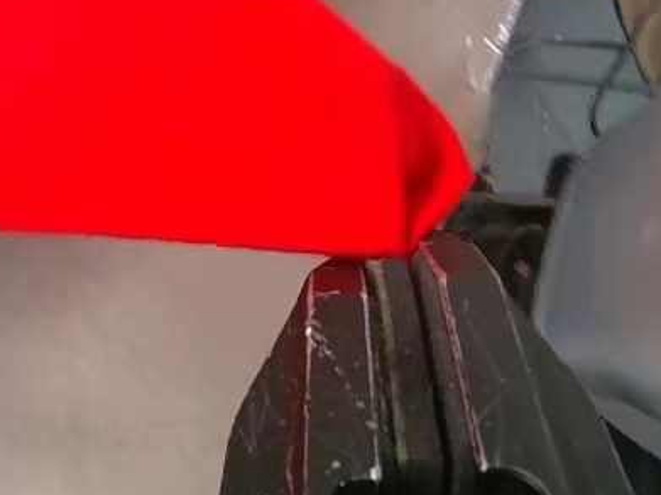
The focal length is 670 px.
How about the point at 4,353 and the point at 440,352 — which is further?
the point at 4,353

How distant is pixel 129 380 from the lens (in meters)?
0.14

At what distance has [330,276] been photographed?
0.249ft

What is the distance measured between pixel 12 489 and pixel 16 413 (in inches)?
0.55

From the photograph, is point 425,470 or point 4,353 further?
point 4,353

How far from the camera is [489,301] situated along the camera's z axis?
0.07 meters

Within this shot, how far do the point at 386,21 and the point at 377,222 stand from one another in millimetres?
151

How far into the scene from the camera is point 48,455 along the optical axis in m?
0.13

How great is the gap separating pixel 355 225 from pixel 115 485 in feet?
0.28

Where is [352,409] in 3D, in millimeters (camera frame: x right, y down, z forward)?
(2, 14, 60)

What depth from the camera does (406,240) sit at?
0.273 ft

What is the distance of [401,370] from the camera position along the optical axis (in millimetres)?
66

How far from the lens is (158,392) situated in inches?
5.42

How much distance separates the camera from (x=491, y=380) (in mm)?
61

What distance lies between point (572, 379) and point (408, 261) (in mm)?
24

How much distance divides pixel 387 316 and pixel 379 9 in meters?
0.17

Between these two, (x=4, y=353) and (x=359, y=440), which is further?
(x=4, y=353)

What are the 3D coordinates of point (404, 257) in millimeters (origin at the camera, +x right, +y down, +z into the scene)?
(9, 1, 83)

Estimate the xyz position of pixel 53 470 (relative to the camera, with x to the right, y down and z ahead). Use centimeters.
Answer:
(-5.3, 4.3, 12.8)

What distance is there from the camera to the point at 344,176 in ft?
0.29
